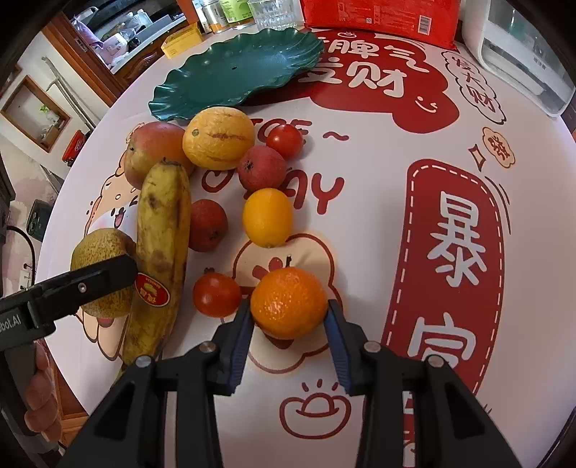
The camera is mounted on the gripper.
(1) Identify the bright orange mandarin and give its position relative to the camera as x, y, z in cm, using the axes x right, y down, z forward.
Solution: [0.0, 2.5, 9.8]
